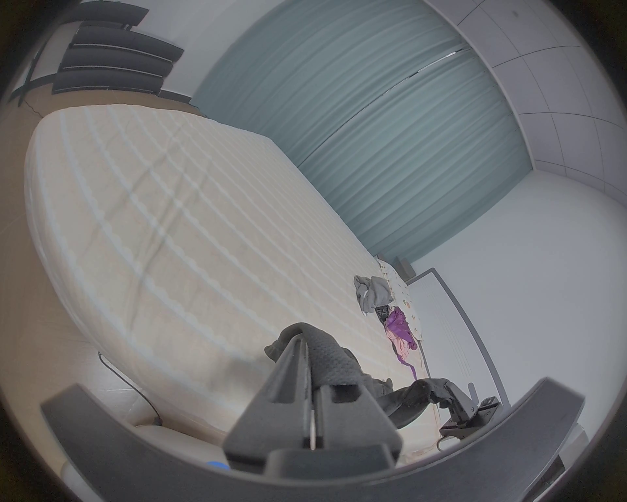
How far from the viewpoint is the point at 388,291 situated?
776 millimetres

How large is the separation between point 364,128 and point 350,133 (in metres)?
0.145

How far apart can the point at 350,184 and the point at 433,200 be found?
92.2 cm

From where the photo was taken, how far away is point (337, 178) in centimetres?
160.5

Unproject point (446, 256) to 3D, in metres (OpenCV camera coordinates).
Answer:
(1.459, 0.062, 1.555)

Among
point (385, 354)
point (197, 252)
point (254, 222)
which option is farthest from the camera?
point (385, 354)

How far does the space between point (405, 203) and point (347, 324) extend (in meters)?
1.552

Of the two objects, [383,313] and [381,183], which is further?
[381,183]

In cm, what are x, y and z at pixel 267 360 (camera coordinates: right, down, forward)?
(-7.9, 19.3, 25.9)

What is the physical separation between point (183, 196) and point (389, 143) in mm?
1713

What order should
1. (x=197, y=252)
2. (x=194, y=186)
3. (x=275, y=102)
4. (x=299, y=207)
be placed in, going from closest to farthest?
(x=197, y=252) → (x=194, y=186) → (x=299, y=207) → (x=275, y=102)

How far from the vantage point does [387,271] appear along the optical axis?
1459mm

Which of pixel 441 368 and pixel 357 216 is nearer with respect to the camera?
pixel 441 368

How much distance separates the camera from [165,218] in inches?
9.69

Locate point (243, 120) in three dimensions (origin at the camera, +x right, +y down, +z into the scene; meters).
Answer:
(-0.724, -1.371, 1.436)

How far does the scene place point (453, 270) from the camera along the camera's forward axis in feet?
4.467

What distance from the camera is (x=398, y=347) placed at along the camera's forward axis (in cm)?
70.9

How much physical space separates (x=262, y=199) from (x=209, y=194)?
212mm

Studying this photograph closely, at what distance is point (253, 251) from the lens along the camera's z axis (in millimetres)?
392

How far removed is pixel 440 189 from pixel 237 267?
1.992 m

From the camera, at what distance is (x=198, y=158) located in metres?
0.402

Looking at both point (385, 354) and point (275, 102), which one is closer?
point (385, 354)

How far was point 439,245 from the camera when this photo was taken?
1.734 m
